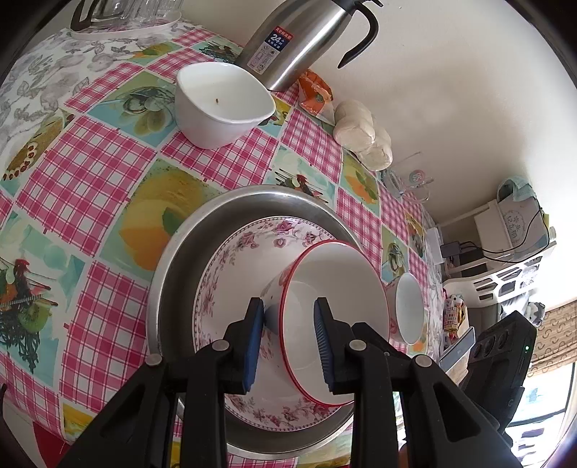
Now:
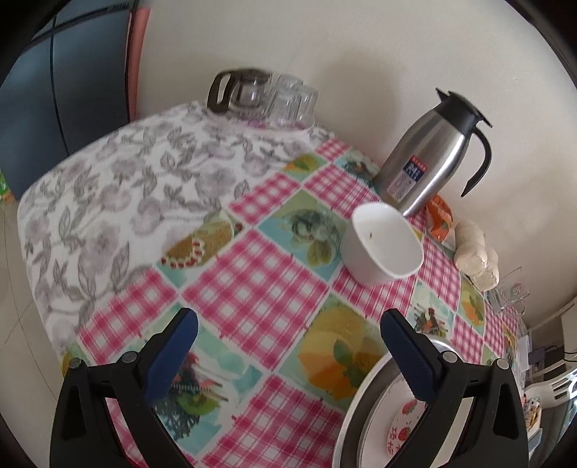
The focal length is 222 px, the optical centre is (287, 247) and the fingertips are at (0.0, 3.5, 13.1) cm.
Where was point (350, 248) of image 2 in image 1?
[180, 108]
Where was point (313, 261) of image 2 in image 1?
[141, 130]
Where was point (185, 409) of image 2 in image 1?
[26, 328]
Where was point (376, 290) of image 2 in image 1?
[221, 152]
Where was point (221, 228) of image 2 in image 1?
[54, 124]
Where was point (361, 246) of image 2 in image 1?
[187, 99]
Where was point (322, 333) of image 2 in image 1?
[147, 202]
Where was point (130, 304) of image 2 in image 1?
out of view
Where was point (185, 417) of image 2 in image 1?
[29, 339]
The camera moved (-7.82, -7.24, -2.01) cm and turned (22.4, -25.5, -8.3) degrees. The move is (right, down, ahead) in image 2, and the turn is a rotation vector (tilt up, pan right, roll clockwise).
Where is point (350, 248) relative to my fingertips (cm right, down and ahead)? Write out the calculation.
Same point in image 1: (180, 108)
Lens distortion: too large to triangulate
Estimated depth ≈ 26.5 cm
Right of the camera ≈ 7.7 cm
Down from the camera ≈ 0.2 cm
From the fingertips = (right, down, depth) − fingertips = (7.7, 0.2, 26.5) − (0.0, 3.5, 13.1) = (7.7, -3.3, 13.4) cm
If I closed now, would that point be between the fingertips? no
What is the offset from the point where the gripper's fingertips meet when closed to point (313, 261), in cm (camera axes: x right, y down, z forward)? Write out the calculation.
Same point in image 1: (141, 130)
Lens distortion: too large to triangulate
Estimated depth ≈ 28.1 cm
Right of the camera = (x − centre x) × depth / focal length = (313 − 287) × 28.1 / 222 = 3.3 cm
Down from the camera = (y − centre y) × depth / focal length = (261 − 247) × 28.1 / 222 = 1.8 cm
From the fingertips = (right, down, depth) − fingertips = (3.3, 1.8, 28.1) − (0.0, 3.5, 13.1) = (3.3, -1.7, 15.0) cm
If I closed now, would that point be between the fingertips? no
